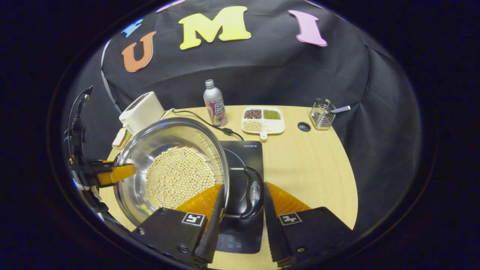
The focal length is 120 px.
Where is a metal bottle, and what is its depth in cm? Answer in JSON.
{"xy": [214, 103], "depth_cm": 38.0}
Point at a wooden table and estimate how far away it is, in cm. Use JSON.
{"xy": [311, 168], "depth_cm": 29.9}
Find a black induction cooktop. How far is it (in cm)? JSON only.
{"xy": [240, 228], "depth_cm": 16.9}
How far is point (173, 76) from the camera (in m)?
0.527
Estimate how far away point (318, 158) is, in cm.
32.0
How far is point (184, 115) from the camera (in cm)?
55.9
